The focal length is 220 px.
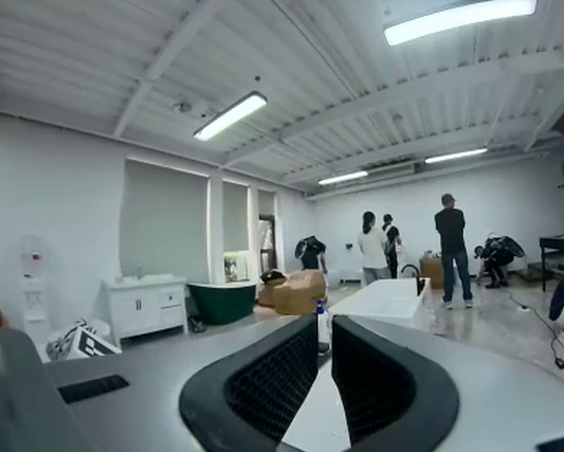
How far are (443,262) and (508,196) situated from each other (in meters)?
2.523

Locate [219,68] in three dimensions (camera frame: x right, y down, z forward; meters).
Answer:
(-0.683, -1.527, 1.846)

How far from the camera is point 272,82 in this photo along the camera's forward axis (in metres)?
2.085

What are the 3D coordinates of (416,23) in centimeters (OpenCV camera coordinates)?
(83.3, -135.6, 90.1)

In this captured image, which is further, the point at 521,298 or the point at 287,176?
the point at 287,176

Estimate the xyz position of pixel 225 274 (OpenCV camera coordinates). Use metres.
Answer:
(-1.149, 0.966, 4.385)

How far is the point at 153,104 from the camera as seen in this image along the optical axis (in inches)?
91.64

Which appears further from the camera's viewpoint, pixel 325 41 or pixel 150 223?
pixel 150 223

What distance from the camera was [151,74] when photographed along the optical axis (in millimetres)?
1622

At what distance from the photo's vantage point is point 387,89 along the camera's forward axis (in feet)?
6.632

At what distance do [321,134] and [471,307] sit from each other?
11.368ft

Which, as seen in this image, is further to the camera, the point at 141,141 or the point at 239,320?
the point at 239,320

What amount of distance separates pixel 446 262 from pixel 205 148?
4.285 meters

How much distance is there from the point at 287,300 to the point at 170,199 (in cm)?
254.1

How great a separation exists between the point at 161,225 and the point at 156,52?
2522 millimetres

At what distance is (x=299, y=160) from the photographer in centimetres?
428.7

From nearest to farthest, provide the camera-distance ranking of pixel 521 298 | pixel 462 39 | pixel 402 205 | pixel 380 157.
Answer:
1. pixel 462 39
2. pixel 521 298
3. pixel 380 157
4. pixel 402 205

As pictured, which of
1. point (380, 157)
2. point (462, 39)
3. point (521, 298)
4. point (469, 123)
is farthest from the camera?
point (380, 157)

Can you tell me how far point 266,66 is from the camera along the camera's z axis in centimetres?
184.5

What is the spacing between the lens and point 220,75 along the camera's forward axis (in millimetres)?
1953

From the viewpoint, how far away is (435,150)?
3.440 metres

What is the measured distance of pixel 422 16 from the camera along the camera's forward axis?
0.839 meters

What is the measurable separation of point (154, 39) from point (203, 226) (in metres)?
3.043
